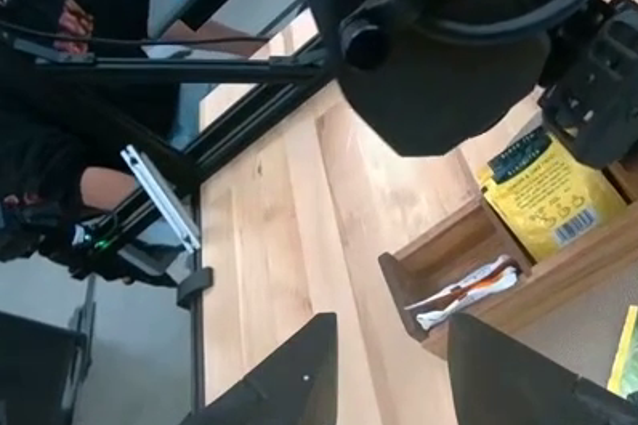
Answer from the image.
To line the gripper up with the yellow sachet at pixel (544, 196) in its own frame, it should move 0.115 m to the right and 0.031 m down.
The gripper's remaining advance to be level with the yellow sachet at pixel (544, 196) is 0.228 m.
